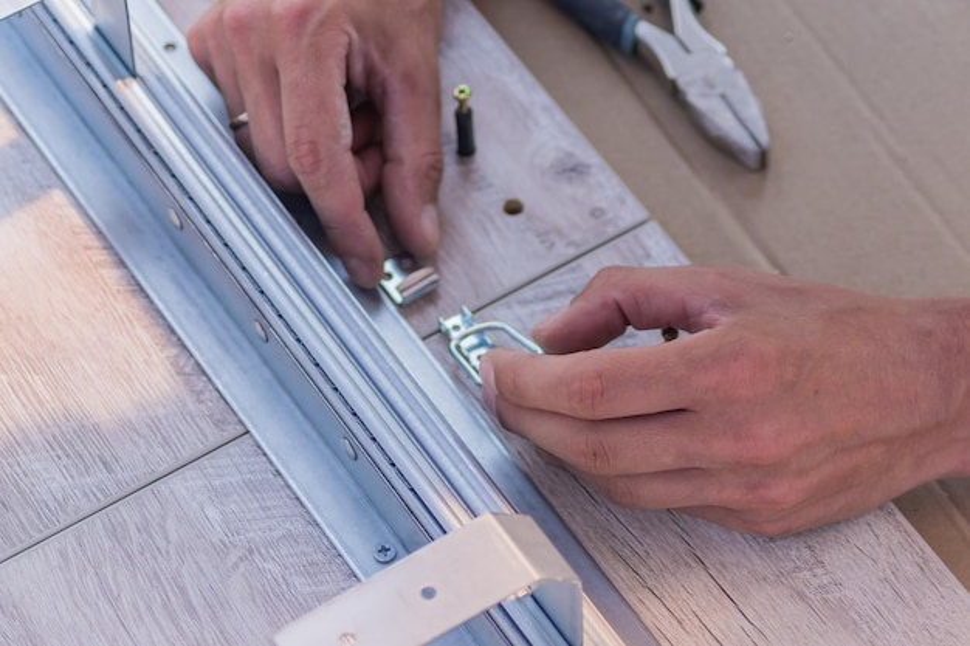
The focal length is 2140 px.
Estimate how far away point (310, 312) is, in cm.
65.5
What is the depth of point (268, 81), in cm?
69.3
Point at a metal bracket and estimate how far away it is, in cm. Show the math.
Position in the image: (478, 340)
Opposite edges: (439, 329), (541, 349)
Size in pixels = √((541 - 439)² + (349 - 329)²) = 104 px
True size ≈ 3.3 cm
Distance = focal length × true size / size in pixels = 2140 × 3.3 / 104 = 67.9 cm
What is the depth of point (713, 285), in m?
0.65
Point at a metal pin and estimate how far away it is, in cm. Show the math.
Position in the image: (464, 120)
Opposite edges: (462, 84), (467, 155)
Size in pixels = √((467 - 462)² + (155 - 84)²) = 71 px
True size ≈ 2.4 cm
Distance = focal length × true size / size in pixels = 2140 × 2.4 / 71 = 72.3 cm
